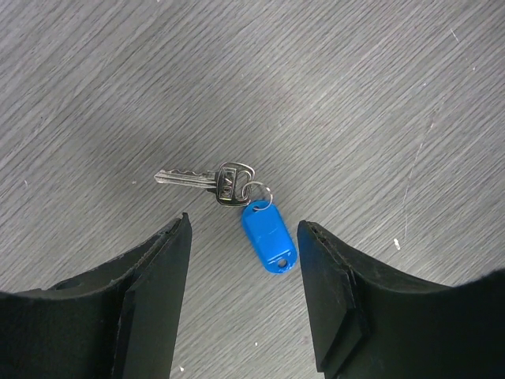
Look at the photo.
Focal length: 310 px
(1) Which direction and how far sideways to align the fingertips with the key near 219,181? (Unit: centimetres)
Solution: Left: 1.5 cm.
(2) how far is the key near 219,181 in front of gripper along the direction its pointing
(Unit: centimetres)
Solution: ~3.1 cm.
(3) how much further does the gripper need to advance to be level with the blue tag
(Unit: centimetres)
Solution: ~1.5 cm.
(4) What lateral correction lines the TCP up with the blue tag? (Unit: centimetres)
Solution: Right: 1.0 cm.
